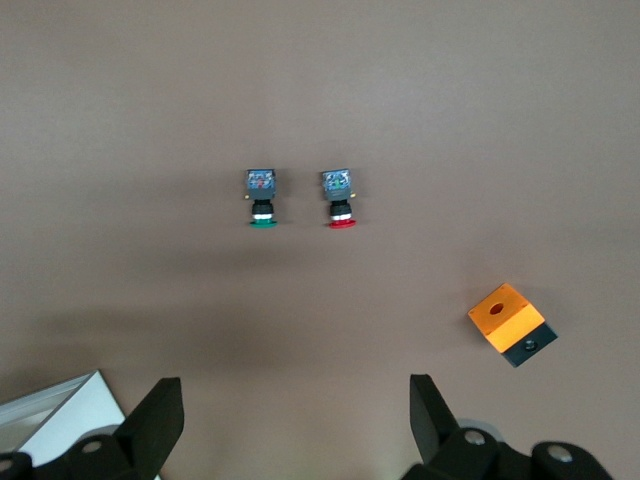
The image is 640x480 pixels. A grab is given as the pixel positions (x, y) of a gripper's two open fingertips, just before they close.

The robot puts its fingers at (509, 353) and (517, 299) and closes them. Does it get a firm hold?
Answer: No

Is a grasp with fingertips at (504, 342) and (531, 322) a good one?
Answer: No

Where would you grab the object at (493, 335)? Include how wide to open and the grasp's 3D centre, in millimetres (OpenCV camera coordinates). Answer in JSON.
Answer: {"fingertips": [[486, 345], [539, 306]], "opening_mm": 90, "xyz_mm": [267, 119, 538]}

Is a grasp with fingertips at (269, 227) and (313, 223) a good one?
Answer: No

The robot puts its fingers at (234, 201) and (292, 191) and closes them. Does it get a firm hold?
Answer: Yes

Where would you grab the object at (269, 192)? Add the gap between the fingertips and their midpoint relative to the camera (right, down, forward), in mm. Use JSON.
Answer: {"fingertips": [[241, 196], [284, 197]], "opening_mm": 60, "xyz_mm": [-83, -62, 537]}

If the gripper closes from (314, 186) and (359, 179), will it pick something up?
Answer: Yes

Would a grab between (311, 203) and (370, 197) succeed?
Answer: Yes

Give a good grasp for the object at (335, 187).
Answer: [[320, 200], [361, 193]]

